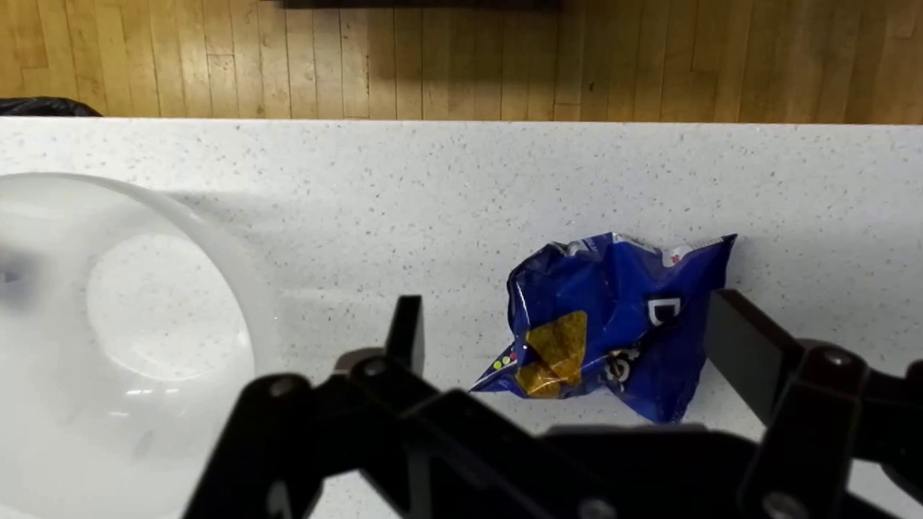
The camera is 13.6 inches above the work surface.
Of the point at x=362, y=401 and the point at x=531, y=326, the point at x=362, y=401 is higher.
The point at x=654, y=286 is 1.9 inches above the work surface.
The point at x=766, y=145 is 0.0 inches above the work surface.
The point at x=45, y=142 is 0.0 inches above the work surface.
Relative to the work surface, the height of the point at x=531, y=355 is 2.0 inches.
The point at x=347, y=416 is 9.8 inches above the work surface.
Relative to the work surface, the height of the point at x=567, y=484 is 11.0 inches.
